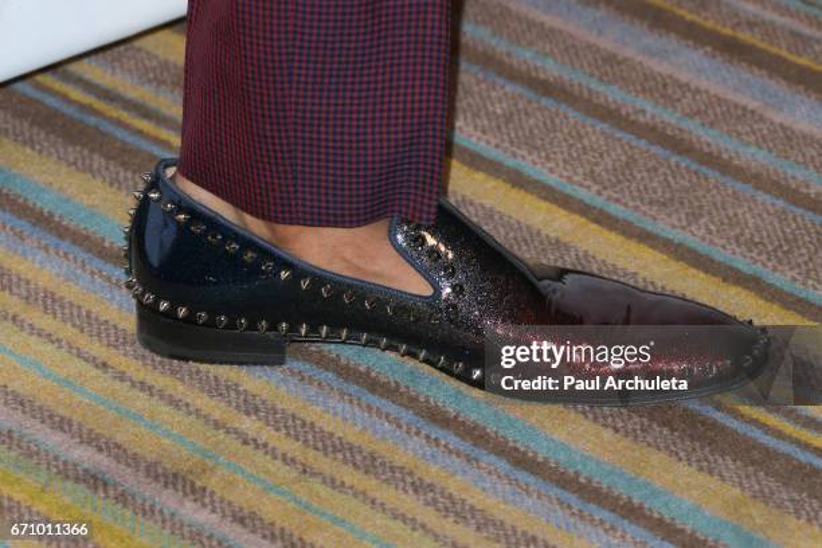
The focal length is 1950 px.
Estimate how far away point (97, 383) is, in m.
0.910
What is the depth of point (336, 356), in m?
0.929
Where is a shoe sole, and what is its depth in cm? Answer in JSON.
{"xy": [277, 344], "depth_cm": 91.0}
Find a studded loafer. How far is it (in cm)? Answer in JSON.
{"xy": [318, 305], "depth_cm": 88.9}
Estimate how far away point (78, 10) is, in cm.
103.5
